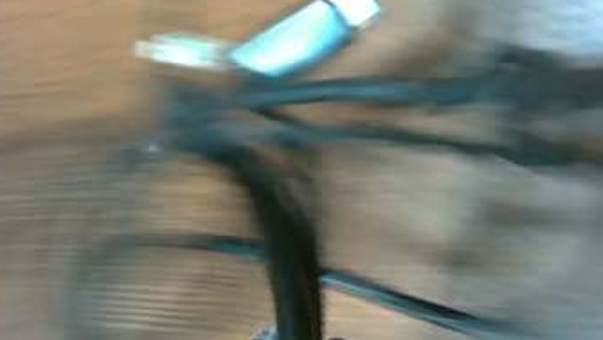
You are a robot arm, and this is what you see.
Prompt: I need the actual distance from point (184, 231) to point (18, 191), not the on-screen one. Use a full sentence.
Response: Taking depth into account, point (184, 231) and point (18, 191) are 102 millimetres apart.

Prompt: I need the actual distance from point (274, 294) to point (290, 53), not the on-screen one. Use a full sentence.
Response: Taking depth into account, point (274, 294) and point (290, 53) are 83 millimetres apart.

Prompt: I need the actual distance from point (519, 187) to point (117, 123), not the on-screen one. Use a full sentence.
Response: Taking depth into account, point (519, 187) and point (117, 123) are 155 millimetres apart.

Prompt: What's the distance from my viewpoint to point (296, 135)? Use a full sentence.
Response: Along the camera's viewing axis, point (296, 135) is 193 millimetres out.

Prompt: How far does point (519, 187) lie from the point of view of this shot? Use a full sentence.
Response: Relative to the camera, point (519, 187) sits at a depth of 159 millimetres.

Prompt: What's the additional depth of point (184, 231) compared with point (290, 53)? Use a full sentence.
Response: Taking point (290, 53) as the reference, point (184, 231) is farther away by 34 millimetres.

Prompt: Which of point (18, 191) and point (117, 123) is at the greater distance from the camera? Use a full sentence.
Response: As for point (18, 191) and point (117, 123), the farther away is point (18, 191).

Prompt: Point (274, 294) is how far from the camera? Use a full sentence.
Response: Measured from the camera, point (274, 294) is 206 millimetres away.

